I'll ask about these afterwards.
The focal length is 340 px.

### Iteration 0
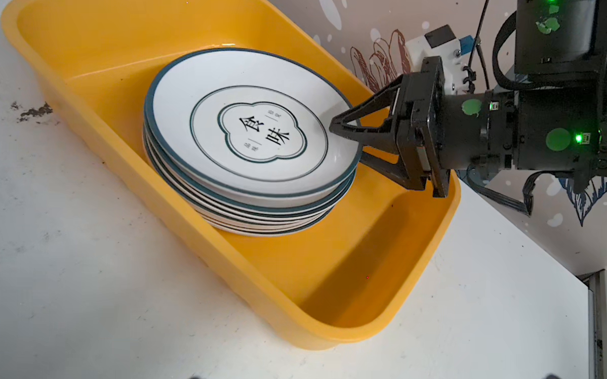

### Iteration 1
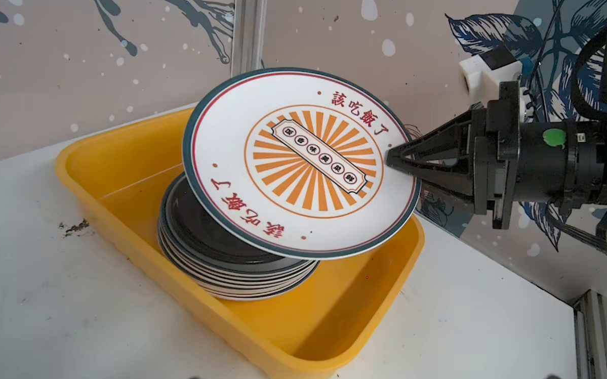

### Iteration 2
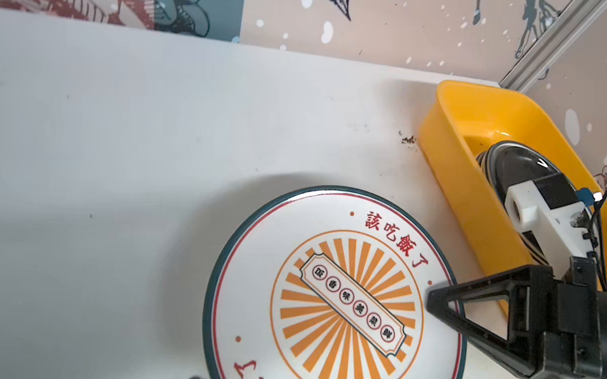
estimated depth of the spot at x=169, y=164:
311 millimetres.
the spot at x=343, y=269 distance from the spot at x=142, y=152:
186 millimetres.
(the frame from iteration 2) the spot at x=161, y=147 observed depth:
317 millimetres.
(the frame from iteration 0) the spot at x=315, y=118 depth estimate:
364 millimetres.
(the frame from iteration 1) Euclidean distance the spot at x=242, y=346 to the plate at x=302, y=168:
152 millimetres.
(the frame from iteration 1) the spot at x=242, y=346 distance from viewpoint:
304 millimetres.
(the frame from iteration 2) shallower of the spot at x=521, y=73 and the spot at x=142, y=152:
The spot at x=142, y=152.
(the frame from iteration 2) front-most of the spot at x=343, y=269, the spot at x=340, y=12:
The spot at x=343, y=269.
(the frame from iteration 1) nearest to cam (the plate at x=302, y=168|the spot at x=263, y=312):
The plate at x=302, y=168.
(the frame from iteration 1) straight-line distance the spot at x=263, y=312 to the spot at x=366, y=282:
128 millimetres.
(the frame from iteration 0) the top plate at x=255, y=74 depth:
369 millimetres.
